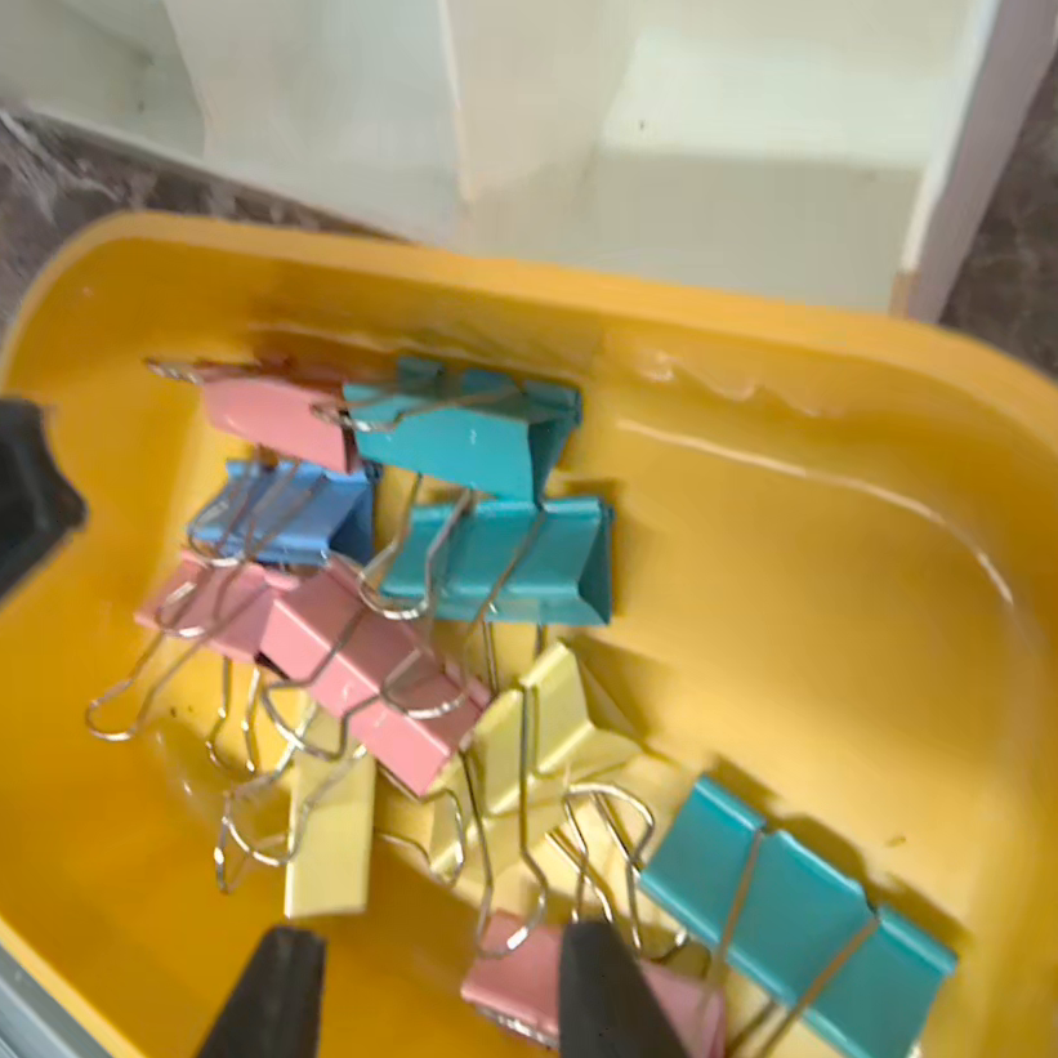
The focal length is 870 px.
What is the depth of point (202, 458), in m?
0.258
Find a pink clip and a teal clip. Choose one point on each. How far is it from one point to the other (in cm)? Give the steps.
Pink clip: at (318, 606), depth ~ 20.2 cm
Teal clip: at (473, 429), depth ~ 19.1 cm
Difference across the image ~ 5.2 cm
Depth difference = 20.2 - 19.1 = 1.1 cm
Distance = sqrt(difference across the image**2 + depth difference**2) = sqrt(5.2**2 + 1.1**2) = 5.3 cm
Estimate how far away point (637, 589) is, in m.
0.194
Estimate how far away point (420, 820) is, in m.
0.214
